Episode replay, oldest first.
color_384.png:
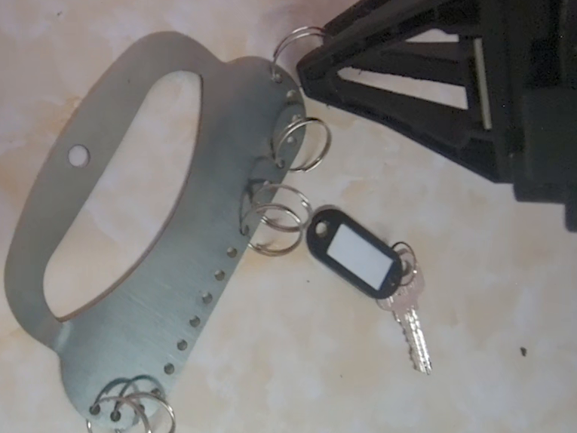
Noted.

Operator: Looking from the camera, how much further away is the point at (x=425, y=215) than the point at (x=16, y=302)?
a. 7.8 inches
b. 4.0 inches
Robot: b
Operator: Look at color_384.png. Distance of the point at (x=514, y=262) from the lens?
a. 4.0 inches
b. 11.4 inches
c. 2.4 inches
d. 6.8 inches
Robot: b
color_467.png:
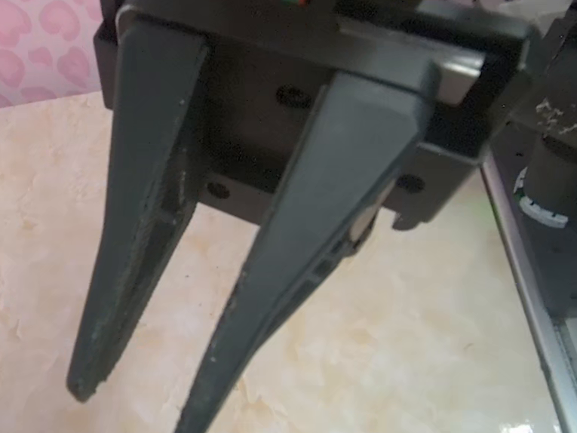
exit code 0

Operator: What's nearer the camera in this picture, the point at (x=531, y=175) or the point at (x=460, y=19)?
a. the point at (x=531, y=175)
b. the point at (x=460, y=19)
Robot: b
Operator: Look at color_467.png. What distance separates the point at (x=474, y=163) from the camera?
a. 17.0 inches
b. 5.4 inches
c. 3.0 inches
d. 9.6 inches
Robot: b
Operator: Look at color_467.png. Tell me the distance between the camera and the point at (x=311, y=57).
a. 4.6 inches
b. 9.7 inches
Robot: a
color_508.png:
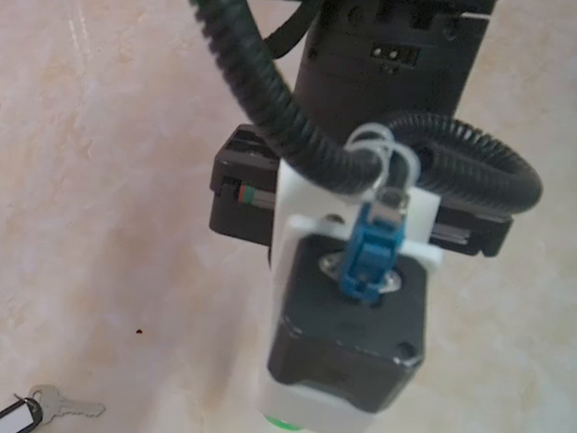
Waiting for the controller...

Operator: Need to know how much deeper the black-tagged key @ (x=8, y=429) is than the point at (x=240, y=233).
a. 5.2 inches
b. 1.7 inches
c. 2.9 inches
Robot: c
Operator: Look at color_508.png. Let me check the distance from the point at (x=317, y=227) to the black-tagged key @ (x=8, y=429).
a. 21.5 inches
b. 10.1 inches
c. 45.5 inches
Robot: b
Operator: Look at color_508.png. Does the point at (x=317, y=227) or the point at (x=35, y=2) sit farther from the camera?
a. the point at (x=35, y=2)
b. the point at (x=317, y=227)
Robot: a
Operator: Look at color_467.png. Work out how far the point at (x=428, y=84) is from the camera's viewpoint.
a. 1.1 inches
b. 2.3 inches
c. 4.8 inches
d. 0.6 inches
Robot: c
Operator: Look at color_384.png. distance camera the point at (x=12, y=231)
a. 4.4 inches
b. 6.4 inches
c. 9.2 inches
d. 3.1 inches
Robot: b
